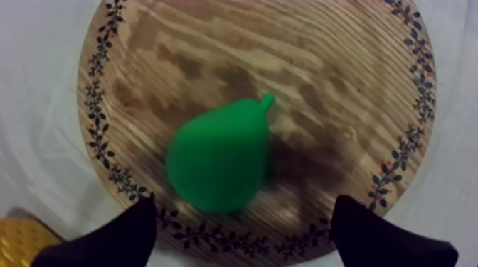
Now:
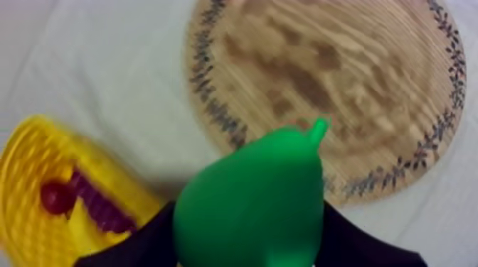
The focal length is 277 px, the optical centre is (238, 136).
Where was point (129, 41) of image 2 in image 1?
[32, 103]
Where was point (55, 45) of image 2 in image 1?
out of view
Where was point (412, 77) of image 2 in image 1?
[359, 89]
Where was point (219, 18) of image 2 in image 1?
[107, 62]
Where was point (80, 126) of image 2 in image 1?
[15, 196]
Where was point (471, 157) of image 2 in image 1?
[447, 173]
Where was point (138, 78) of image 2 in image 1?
[47, 143]
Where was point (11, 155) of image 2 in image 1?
out of view
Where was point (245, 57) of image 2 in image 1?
[141, 104]
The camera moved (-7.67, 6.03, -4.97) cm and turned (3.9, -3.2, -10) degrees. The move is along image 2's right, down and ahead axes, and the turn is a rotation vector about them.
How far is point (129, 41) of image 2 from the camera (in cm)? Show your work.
Same point in image 1: (32, 103)
Lens distortion: too large to triangulate
Estimated depth ≈ 31.7 cm
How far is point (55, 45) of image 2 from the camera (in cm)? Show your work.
Same point in image 1: out of view, so can't triangulate
Estimated depth ≈ 34.1 cm
